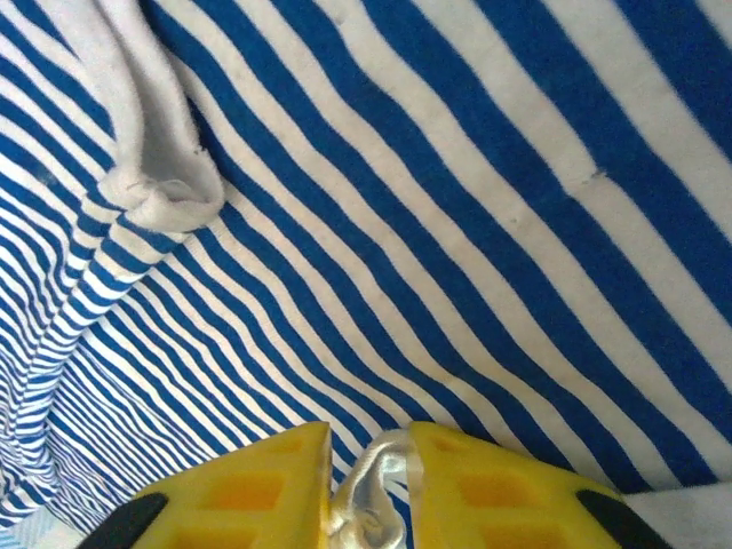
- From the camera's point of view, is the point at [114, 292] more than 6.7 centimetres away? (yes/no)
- Yes
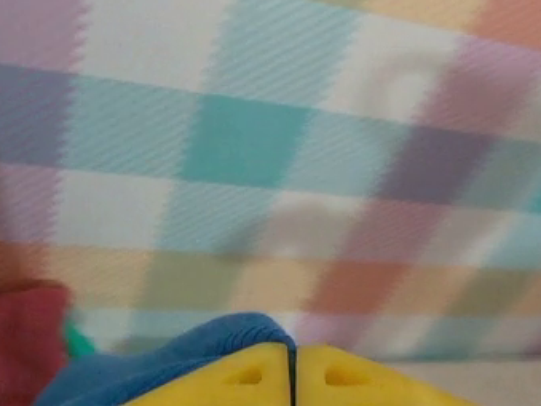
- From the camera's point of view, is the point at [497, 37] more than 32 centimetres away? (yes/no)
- Yes
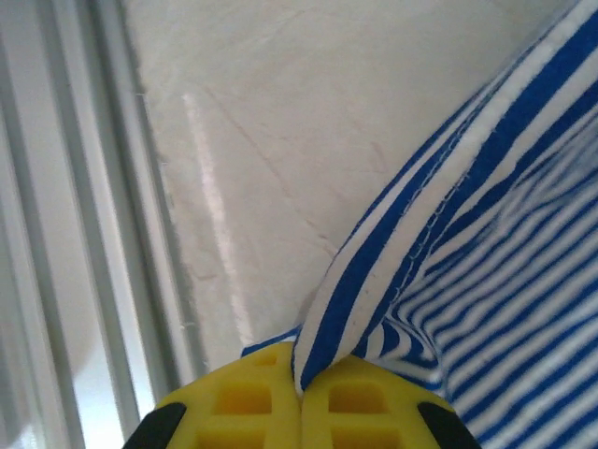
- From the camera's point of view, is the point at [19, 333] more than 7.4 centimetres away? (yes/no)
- Yes
